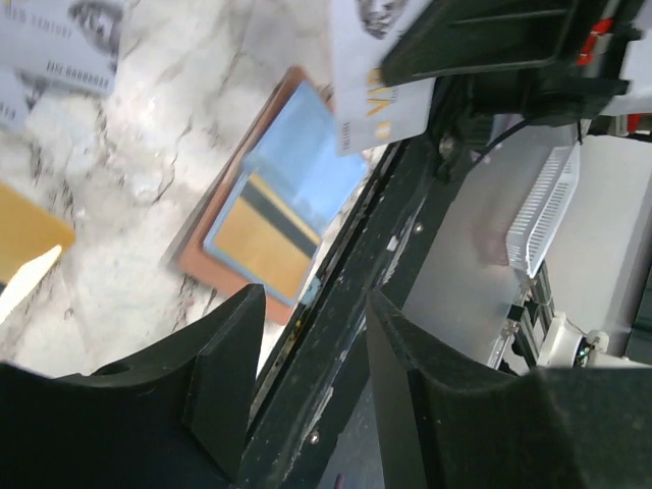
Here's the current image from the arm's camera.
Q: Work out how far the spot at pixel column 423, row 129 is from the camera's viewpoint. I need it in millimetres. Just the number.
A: 235
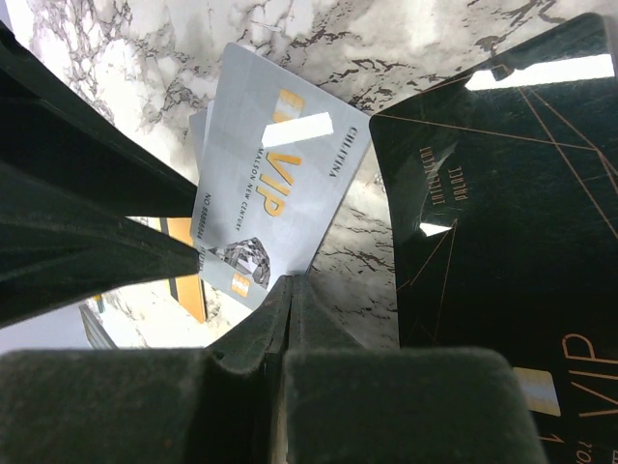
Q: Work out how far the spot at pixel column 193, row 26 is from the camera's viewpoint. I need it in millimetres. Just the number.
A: 166
